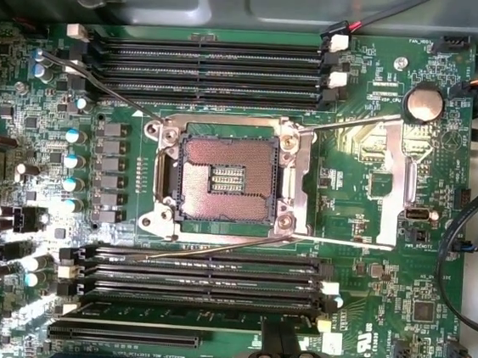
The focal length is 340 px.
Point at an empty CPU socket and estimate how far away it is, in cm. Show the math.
Location: (224, 177)
Opposite edges: (178, 178), (276, 181)
Apparent size = √((276 − 178)² + (181 − 178)²) = 98 px
True size ≈ 5.8 cm
Distance from the camera = focal length × true size / apparent size = 340 × 5.8 / 98 = 20.1 cm
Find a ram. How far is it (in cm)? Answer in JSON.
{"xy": [177, 316], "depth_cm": 18.4}
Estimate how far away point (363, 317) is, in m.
0.20
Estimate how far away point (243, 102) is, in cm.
19.9
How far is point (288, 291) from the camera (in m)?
0.20
